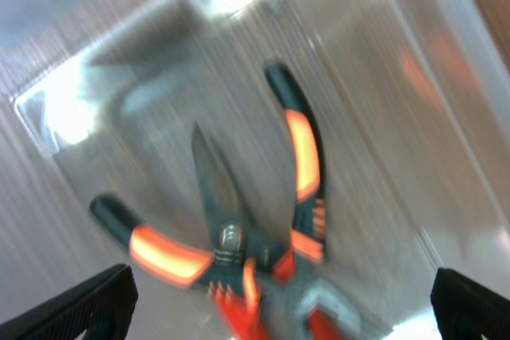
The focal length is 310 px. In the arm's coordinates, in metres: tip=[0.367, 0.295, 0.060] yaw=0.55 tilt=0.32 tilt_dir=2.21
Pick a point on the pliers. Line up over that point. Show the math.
Pliers: at (249, 260)
Spot straight below the gripper: (286, 230)
Offset right in the image ≈ -0.018 m
Offset up in the image ≈ -0.017 m
Image right, in the arm's axes = (cos(yaw), sin(yaw)) = (cos(0.55), sin(0.55)) = (0.853, 0.523)
Image up, in the arm's axes = (-sin(yaw), cos(yaw)) = (-0.523, 0.853)
Move = offset right × image right + offset up × image up = -0.018 × (0.853, 0.523) + (-0.017) × (-0.523, 0.853) = (-0.006, -0.024) m
Goal = tip + move = (0.367, 0.295) + (-0.006, -0.024) = (0.361, 0.271) m
Length of the move = √((-0.006)² + (-0.024)²) = 0.025 m
Already lined up (within 0.02 m)? 0.025 ≥ 0.02, so no
